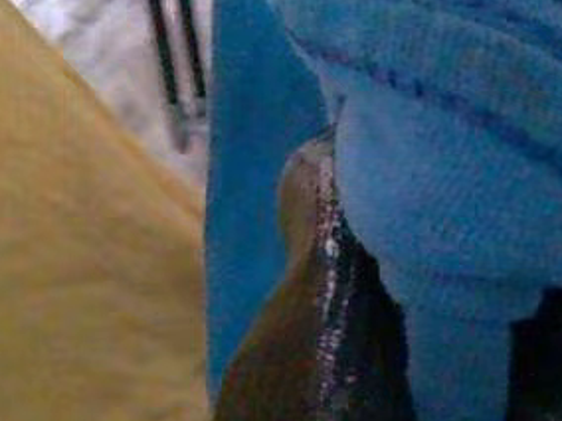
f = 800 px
Q: If I'm looking through this camera, how far away is the spot at pixel x=491, y=214? Reply in plain English.
A: Around 2.2 inches.
Q: does the spot at pixel x=192, y=129 sit closer to the lens than the spot at pixel x=382, y=301 does
A: No.
Q: depth from camera for the spot at pixel x=333, y=226
Reply in plain English.
A: 2.6 inches.
Q: I'd like the distance from the camera to the spot at pixel x=491, y=416. Reply in plain English.
A: Maybe 2.3 inches.
Q: I want to know how far the spot at pixel x=491, y=416 is from the spot at pixel x=333, y=226. Reply in plain English.
A: That's roughly 0.8 inches.
